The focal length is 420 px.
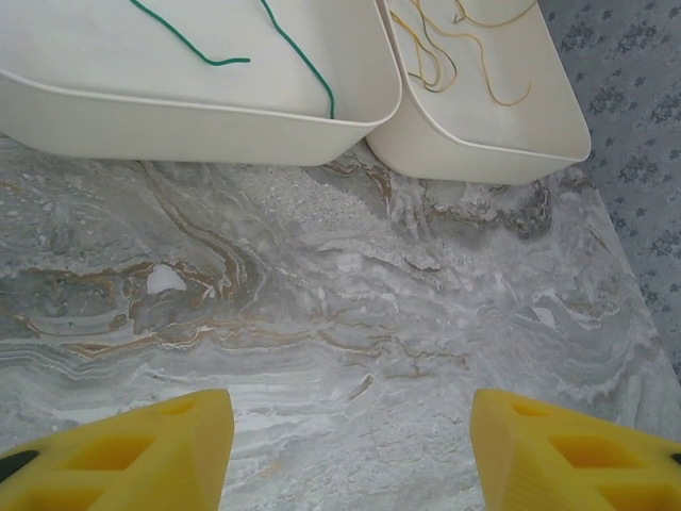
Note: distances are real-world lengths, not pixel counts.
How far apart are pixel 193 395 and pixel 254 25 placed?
1.111 ft

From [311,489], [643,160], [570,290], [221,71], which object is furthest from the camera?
[643,160]

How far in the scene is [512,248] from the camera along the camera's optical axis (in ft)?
1.419

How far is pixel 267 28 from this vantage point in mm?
347

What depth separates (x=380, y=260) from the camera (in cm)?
33.6

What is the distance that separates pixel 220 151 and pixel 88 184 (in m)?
0.078

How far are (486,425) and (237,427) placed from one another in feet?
0.631

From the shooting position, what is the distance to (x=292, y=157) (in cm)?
28.9

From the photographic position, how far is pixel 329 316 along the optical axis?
0.295m

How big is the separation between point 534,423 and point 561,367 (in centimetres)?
39.3

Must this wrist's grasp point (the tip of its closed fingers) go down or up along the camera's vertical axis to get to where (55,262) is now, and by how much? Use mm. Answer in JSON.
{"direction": "up", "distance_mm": 32}

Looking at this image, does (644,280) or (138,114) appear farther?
(644,280)

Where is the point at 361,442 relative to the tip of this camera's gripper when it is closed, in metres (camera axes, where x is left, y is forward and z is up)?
(-0.009, 0.184, -0.089)

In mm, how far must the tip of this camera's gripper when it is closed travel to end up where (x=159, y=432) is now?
40

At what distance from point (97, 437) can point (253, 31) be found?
0.344m

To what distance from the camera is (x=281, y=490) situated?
24.2cm

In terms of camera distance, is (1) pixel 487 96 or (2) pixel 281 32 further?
(1) pixel 487 96

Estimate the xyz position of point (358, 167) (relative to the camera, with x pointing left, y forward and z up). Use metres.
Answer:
(-0.010, 0.355, 0.075)

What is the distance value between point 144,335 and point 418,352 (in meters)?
0.197

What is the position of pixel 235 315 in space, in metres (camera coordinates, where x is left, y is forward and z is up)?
(0.069, 0.261, -0.037)

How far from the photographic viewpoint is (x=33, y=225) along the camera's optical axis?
0.220 meters

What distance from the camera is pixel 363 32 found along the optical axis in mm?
321

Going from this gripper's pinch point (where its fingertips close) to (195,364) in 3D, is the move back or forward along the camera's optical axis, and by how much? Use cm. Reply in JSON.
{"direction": "forward", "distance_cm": 14.7}

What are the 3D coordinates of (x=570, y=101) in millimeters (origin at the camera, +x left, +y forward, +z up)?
(-243, 446, 167)

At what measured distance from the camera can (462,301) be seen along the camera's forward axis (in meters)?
0.369

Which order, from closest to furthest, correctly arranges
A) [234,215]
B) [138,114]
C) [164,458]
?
[164,458] → [138,114] → [234,215]

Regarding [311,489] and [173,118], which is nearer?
[173,118]
